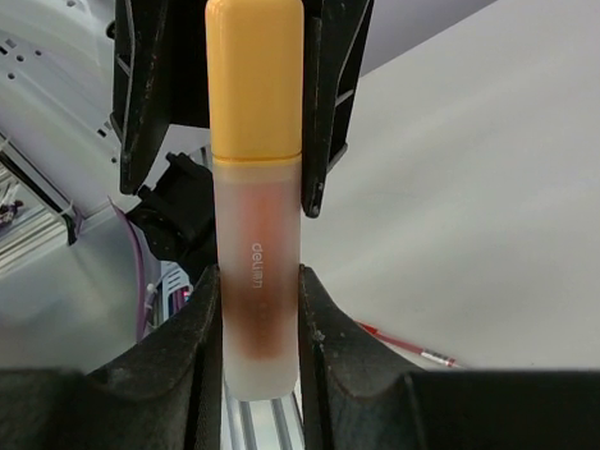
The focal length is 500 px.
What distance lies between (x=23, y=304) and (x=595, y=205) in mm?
743

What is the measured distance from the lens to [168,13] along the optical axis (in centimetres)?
15.4

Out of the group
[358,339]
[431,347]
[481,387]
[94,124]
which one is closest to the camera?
[481,387]

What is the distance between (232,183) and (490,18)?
696 millimetres

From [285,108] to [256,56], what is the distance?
0.53 inches

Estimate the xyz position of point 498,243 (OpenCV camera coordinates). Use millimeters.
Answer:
(171, 16, 443)

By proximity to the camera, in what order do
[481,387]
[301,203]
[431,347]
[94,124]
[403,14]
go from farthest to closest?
[403,14]
[94,124]
[431,347]
[301,203]
[481,387]

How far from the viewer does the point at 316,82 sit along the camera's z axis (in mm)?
145

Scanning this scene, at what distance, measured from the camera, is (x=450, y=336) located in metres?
0.403

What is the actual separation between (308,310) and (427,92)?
1.921 ft

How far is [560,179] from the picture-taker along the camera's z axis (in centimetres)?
46.0

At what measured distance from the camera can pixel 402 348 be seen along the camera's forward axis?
1.355 feet

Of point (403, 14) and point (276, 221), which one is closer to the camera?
point (276, 221)

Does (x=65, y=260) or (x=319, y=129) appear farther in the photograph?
(x=65, y=260)

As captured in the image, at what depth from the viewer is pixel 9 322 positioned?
2.334 ft

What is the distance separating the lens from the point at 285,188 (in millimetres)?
126

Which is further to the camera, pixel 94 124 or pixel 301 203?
pixel 94 124

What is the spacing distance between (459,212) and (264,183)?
1.298 feet

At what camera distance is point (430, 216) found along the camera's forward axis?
499 mm

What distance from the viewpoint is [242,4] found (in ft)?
0.357

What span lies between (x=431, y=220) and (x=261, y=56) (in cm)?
40.7

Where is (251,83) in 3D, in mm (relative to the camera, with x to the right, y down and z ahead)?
(-11, -33, 115)

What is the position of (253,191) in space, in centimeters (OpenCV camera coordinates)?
(-1.2, -0.8, 12.4)
